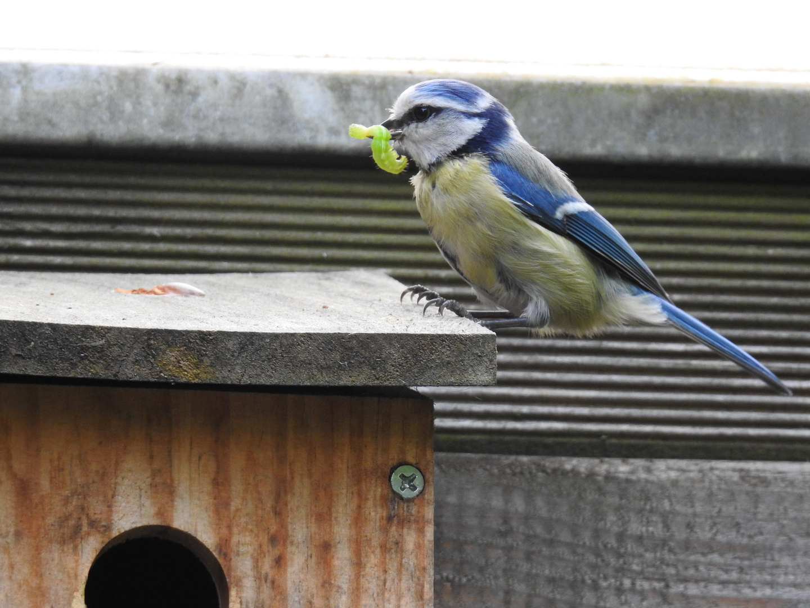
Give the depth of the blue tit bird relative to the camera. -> About 28.6 centimeters.
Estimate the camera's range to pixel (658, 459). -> Estimated at 29.6 centimeters.
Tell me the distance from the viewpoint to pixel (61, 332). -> 20.6 centimeters from the camera.
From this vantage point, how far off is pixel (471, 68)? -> Maybe 31.0 centimeters.
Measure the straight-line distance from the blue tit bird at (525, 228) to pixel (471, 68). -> They're about 4.7 centimeters apart.
